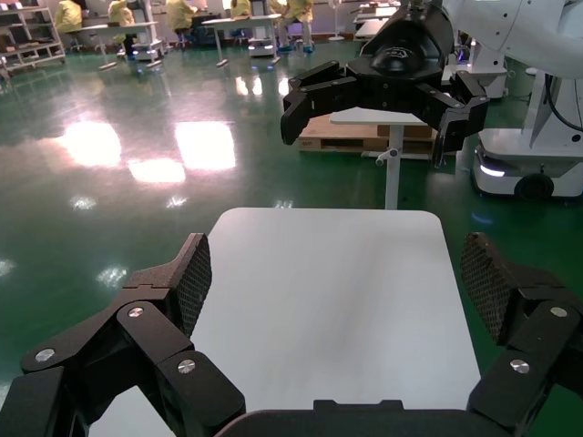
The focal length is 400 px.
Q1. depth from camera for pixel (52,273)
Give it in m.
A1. 1.923 m, roughly.

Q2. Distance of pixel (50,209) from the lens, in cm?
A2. Somewhere near 240.5 cm.

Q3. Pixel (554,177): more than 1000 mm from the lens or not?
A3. Yes

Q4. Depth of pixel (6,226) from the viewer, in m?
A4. It's 2.272 m away.

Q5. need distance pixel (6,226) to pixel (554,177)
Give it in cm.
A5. approx 294.7 cm

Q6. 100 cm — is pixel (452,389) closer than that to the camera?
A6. Yes

